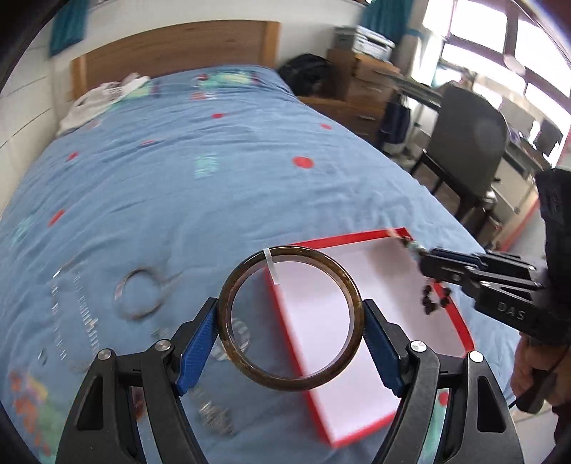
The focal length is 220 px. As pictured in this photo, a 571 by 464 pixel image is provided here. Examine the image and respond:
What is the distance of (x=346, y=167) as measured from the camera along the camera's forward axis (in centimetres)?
44.1

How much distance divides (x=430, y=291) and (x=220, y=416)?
211mm

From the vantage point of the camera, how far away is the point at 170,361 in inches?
2.55

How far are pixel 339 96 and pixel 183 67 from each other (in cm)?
114.7

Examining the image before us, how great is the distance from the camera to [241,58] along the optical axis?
1.098m

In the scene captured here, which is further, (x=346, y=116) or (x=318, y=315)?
(x=346, y=116)

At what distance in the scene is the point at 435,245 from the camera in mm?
315

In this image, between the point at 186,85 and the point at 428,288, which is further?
the point at 186,85

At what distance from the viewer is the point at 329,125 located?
0.670 metres

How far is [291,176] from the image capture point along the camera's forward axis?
0.392 meters

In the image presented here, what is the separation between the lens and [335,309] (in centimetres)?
23.5

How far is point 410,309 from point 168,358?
10.72 inches

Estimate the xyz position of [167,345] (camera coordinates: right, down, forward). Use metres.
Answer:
(-0.048, 0.040, 0.070)

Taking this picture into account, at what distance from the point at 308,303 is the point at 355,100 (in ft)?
5.438

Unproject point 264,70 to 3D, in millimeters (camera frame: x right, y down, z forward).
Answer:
(-155, -1051, 1027)

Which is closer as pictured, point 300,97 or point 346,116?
point 300,97

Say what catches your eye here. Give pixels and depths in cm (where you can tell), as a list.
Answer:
- dark brown bangle (249, 371)
- red box (357, 237): 26.7 cm
- chair (467, 143): 66.3 cm
- chain necklace (81, 321)
- silver bangle (139, 298)

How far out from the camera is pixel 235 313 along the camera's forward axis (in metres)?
0.211
